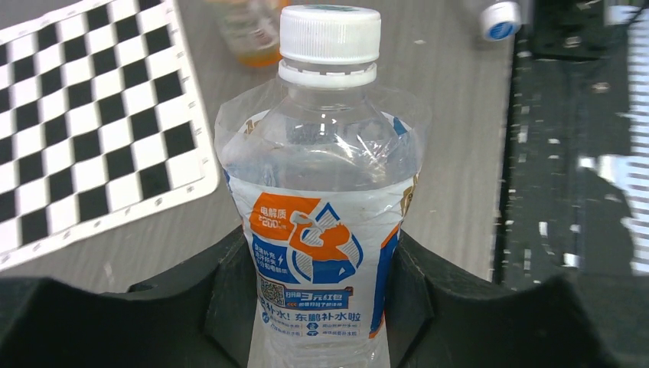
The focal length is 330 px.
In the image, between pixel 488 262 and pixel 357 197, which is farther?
pixel 488 262

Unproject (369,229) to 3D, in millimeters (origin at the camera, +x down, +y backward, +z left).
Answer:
(13, -98, -13)

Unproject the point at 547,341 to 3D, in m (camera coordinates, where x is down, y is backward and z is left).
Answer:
(0.020, -0.042, -0.028)

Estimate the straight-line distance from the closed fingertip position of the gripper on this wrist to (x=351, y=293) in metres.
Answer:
0.044

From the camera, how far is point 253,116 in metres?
0.101

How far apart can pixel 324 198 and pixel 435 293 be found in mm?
37

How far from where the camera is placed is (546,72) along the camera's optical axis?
342mm

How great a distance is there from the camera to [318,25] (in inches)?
3.37

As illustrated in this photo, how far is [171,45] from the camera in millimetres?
415

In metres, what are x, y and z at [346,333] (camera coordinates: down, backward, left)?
(0.055, -0.122, -0.008)

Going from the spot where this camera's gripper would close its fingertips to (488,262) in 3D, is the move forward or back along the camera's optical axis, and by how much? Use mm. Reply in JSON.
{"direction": "forward", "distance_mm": 153}

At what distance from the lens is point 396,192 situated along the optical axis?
0.315ft

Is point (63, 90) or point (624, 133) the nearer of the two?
point (624, 133)

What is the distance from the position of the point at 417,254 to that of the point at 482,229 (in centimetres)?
24.3

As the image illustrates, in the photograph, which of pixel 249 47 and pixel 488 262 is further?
pixel 249 47

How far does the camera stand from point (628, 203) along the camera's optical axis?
298 mm

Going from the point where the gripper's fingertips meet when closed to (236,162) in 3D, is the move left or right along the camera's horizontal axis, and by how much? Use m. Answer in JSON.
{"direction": "left", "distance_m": 0.022}

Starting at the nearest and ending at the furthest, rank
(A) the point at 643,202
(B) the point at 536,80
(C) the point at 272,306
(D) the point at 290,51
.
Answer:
(D) the point at 290,51, (C) the point at 272,306, (A) the point at 643,202, (B) the point at 536,80

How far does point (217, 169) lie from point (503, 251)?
0.298 meters

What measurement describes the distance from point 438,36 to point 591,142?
19.0 centimetres

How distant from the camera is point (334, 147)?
0.302 ft

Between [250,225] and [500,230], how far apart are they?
28.1 cm

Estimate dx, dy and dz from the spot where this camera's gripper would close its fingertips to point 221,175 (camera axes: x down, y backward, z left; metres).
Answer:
(-0.028, -0.209, 0.109)

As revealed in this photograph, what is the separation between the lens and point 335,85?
0.093 m

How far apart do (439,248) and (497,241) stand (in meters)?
0.054

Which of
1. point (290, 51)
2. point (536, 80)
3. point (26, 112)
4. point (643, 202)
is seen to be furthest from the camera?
point (26, 112)

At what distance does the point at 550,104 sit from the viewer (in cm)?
33.3
